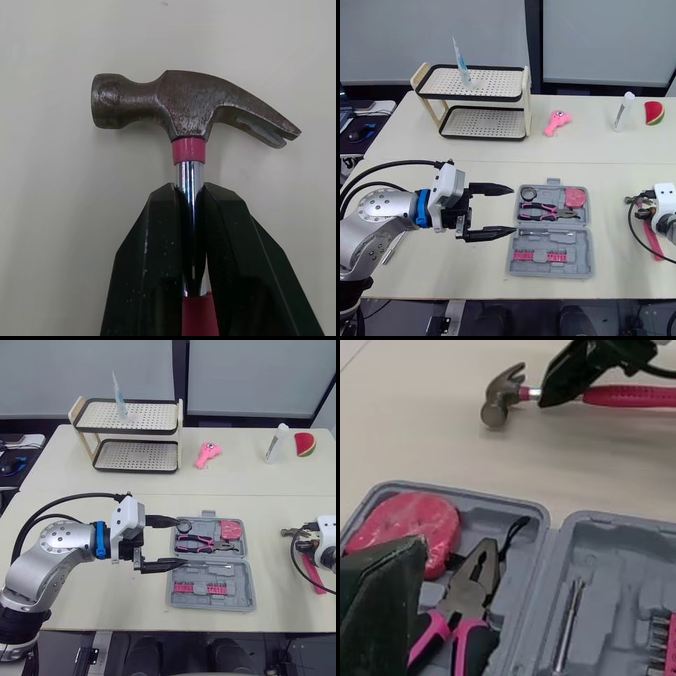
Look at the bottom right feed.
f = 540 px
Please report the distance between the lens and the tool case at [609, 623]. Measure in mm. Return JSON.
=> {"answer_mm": 277}
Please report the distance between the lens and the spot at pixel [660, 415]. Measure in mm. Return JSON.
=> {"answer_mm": 432}
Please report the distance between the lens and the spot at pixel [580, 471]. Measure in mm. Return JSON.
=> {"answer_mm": 390}
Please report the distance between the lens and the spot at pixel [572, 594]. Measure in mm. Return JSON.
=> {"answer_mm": 297}
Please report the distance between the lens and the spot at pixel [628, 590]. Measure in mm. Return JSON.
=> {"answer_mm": 302}
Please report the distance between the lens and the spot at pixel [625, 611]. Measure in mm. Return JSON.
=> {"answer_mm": 289}
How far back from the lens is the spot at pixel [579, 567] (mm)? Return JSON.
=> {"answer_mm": 310}
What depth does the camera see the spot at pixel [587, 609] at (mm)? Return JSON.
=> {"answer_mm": 284}
